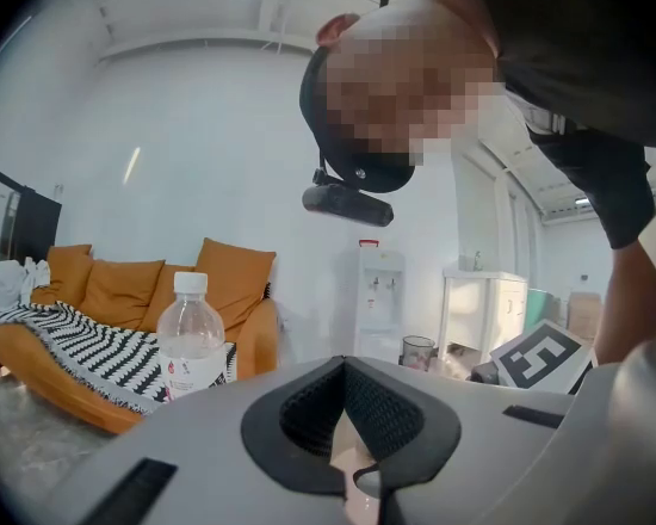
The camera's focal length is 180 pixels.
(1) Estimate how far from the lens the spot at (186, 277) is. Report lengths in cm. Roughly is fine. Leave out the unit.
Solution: 15
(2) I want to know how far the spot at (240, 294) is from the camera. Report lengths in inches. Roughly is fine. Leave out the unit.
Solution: 33
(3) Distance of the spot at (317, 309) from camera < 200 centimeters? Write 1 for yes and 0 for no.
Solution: 1
